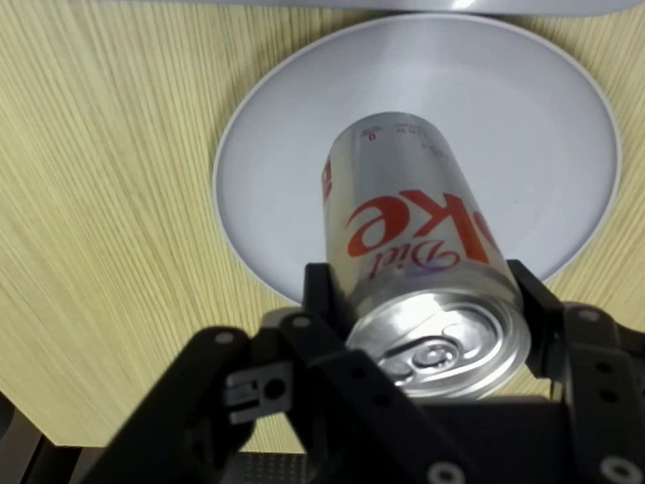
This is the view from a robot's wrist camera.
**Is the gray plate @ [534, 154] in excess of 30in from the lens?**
Nope

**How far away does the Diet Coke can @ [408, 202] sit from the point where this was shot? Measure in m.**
0.150m or so.

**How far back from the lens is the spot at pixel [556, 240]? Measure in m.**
Somewhere near 0.356m.

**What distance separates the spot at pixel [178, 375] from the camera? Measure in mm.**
About 101mm.

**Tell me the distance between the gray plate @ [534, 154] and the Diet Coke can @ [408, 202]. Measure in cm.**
Straight line: 19.9cm.

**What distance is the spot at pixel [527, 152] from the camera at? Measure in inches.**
12.2in, roughly.

